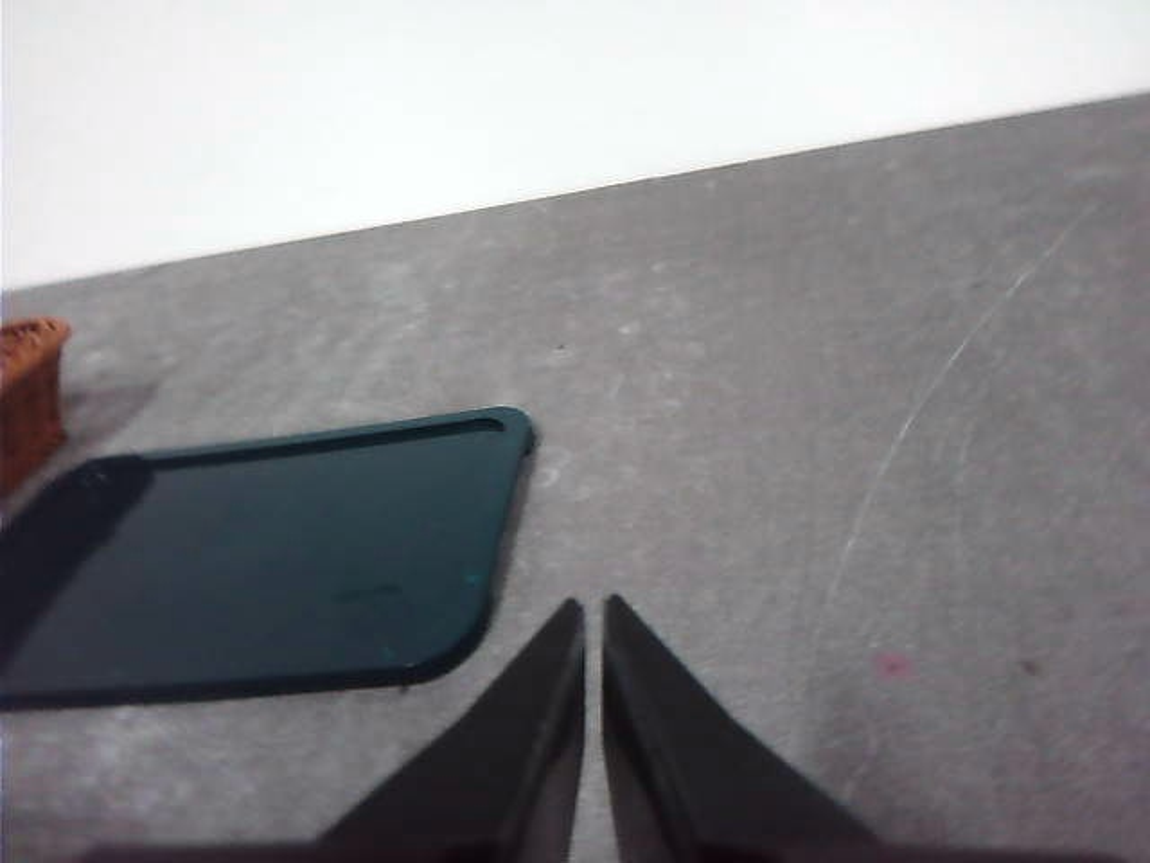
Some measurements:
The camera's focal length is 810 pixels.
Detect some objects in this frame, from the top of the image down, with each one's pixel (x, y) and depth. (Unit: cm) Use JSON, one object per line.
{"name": "brown wicker basket", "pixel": [31, 428], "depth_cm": 45.8}
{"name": "dark green tray", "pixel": [369, 554], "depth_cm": 33.6}

